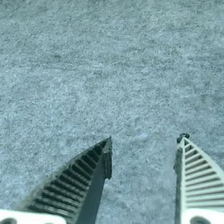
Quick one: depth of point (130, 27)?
From the lens, point (130, 27) is about 21.4 centimetres away.
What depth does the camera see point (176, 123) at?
Relative to the camera, point (176, 123) sits at a depth of 17.0 centimetres.
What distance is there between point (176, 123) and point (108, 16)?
The actual distance between point (176, 123) and point (108, 16) is close to 11.9 centimetres.
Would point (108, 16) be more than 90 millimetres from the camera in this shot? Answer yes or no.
yes
